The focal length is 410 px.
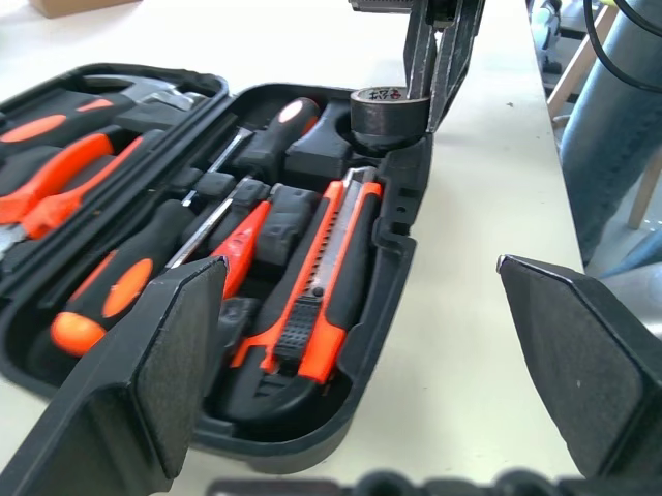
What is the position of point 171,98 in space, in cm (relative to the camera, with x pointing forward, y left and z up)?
(29.7, 11.6, 10.9)

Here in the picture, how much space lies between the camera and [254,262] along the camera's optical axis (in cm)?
19.3

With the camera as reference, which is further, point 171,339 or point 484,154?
point 484,154

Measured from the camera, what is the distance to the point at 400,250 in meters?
0.181

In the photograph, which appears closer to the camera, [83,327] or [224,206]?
[83,327]

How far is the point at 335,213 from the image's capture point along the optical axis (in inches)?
8.32

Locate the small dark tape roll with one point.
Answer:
(389, 109)

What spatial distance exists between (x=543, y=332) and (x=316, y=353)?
0.085m

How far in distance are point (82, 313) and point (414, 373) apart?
0.137 meters

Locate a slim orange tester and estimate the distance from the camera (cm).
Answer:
[240,242], 19.4 cm

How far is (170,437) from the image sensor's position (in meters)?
0.068

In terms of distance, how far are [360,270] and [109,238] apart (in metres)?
0.121

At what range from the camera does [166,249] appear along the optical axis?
193 millimetres

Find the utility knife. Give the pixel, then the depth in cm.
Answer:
(332, 268), 18.4 cm

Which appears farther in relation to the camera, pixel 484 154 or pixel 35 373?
pixel 484 154

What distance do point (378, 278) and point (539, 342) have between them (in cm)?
9.3

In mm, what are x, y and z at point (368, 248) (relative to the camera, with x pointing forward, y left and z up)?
(194, -18, 0)

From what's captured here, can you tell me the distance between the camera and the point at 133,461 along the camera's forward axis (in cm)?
6.2

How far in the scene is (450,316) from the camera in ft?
0.636

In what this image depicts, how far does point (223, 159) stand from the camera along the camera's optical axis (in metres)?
0.247
